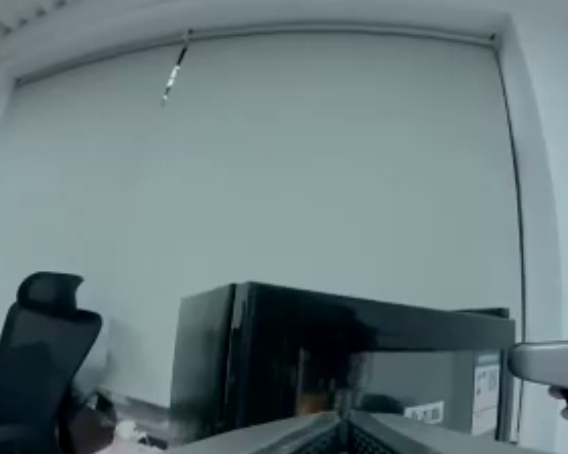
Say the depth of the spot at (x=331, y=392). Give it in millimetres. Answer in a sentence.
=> From the lens, the spot at (x=331, y=392) is about 207 millimetres away.
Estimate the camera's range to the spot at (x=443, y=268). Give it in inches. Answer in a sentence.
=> The spot at (x=443, y=268) sits 41.8 inches from the camera.
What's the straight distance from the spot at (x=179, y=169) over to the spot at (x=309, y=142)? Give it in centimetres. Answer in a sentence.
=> The vector from the spot at (x=179, y=169) to the spot at (x=309, y=142) has a length of 60.7 centimetres.
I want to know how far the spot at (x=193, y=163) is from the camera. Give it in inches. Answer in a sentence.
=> The estimated depth of the spot at (x=193, y=163) from the camera is 56.2 inches.
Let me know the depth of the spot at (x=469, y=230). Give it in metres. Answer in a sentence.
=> The depth of the spot at (x=469, y=230) is 1.085 metres.
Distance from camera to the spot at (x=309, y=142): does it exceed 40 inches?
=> yes
